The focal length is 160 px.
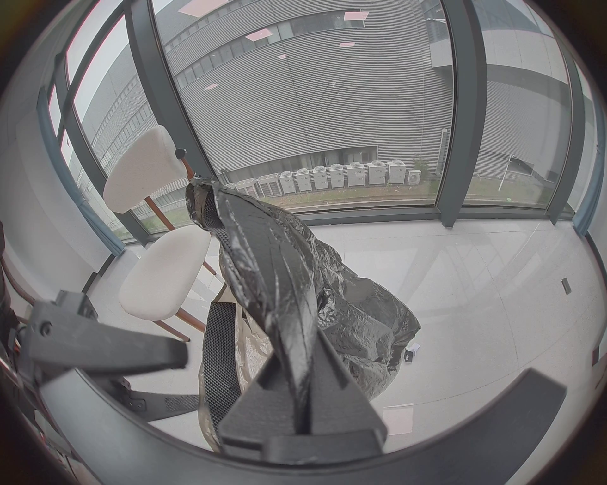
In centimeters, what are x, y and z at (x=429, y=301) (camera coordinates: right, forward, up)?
(53.6, 56.2, -24.0)

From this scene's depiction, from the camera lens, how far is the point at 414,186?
2.655 ft

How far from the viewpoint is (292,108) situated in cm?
63.5

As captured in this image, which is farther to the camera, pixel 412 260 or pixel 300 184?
pixel 300 184

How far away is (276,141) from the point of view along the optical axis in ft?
2.51

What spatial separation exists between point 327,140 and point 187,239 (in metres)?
0.76

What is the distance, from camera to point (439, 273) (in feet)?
2.05

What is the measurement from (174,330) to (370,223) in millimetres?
1163

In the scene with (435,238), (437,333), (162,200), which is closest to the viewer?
(437,333)

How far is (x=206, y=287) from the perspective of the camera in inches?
34.46

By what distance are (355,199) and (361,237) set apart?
0.24 meters

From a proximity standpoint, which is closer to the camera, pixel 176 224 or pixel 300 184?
pixel 300 184

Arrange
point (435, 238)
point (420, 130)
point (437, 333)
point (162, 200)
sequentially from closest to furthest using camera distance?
point (437, 333) < point (420, 130) < point (435, 238) < point (162, 200)

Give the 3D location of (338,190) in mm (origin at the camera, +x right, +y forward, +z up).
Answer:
(212, 929, 313)

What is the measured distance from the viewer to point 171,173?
37.3cm

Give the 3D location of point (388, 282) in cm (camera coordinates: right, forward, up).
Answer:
(38.4, 67.2, -17.3)

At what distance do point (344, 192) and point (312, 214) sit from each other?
244 mm

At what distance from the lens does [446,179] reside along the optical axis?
675mm

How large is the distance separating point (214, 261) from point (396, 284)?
106.6 cm

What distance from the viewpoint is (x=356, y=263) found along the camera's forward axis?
0.78 m

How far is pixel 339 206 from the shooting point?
1.00 metres

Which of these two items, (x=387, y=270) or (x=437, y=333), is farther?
(x=387, y=270)

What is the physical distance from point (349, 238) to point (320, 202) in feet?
0.97
